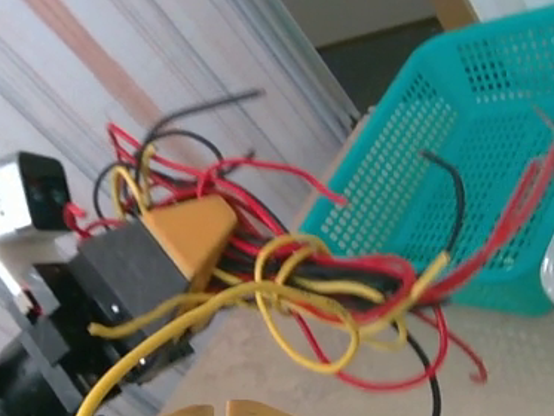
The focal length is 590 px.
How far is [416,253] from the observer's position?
2.153ft

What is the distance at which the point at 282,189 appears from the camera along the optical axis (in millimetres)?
935

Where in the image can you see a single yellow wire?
(193, 314)

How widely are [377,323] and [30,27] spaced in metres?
0.619

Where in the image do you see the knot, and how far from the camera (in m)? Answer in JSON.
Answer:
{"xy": [342, 288], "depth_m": 0.244}

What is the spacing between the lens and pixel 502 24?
683 mm

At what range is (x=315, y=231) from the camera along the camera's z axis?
2.088 ft

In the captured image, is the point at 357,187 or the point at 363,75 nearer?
the point at 357,187

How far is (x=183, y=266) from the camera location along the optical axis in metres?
0.243

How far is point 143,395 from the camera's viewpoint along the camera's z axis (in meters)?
0.786

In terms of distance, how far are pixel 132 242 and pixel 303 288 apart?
0.249ft

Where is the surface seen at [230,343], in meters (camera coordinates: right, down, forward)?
(-0.060, 0.174, 0.746)

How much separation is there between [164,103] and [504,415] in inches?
21.93

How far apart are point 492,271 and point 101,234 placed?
30.7cm

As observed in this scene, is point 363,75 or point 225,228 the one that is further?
point 363,75

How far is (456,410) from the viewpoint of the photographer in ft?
1.661

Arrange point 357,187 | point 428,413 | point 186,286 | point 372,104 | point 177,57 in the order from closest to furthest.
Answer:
point 186,286, point 428,413, point 357,187, point 177,57, point 372,104

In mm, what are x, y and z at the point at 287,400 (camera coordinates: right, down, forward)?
(10, 205, 623)

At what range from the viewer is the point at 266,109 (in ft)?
2.980
